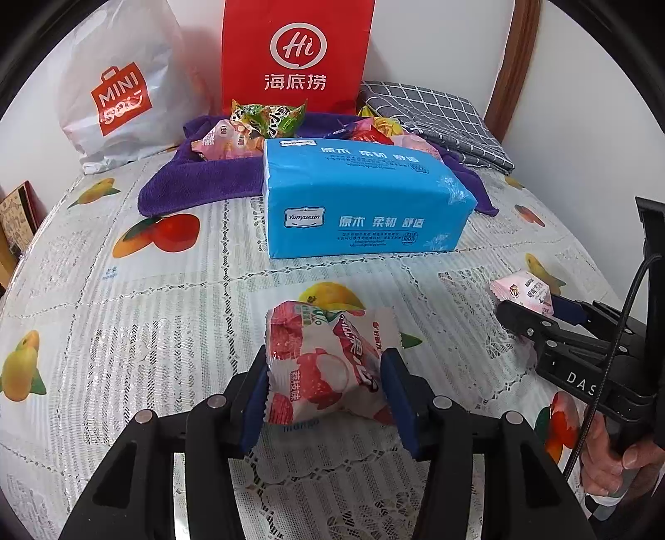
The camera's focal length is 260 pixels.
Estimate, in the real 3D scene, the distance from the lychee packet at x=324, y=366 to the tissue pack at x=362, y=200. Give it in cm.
10.1 centimeters
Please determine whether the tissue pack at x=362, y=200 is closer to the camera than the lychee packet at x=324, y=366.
no
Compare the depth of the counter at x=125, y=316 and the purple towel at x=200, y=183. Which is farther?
the purple towel
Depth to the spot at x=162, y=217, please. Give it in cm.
18.6 centimeters
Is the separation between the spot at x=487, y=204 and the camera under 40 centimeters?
yes
